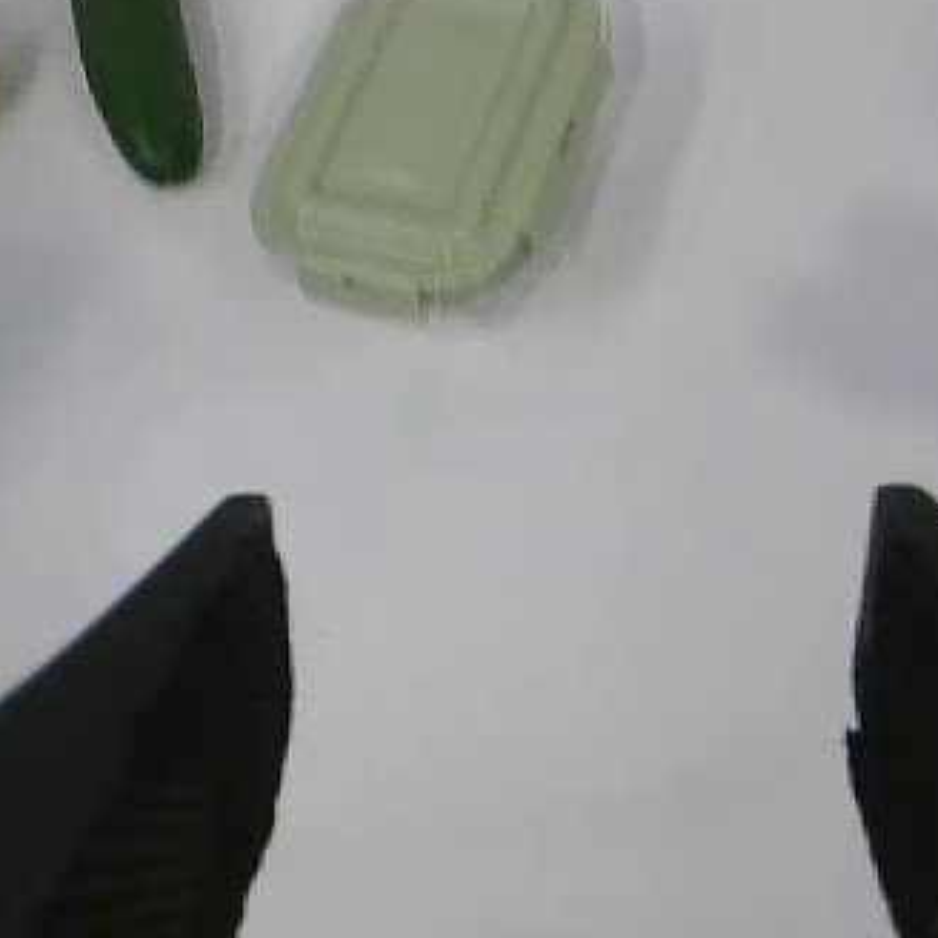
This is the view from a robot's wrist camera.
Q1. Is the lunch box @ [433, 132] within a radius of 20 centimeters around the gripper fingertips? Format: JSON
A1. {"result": false}

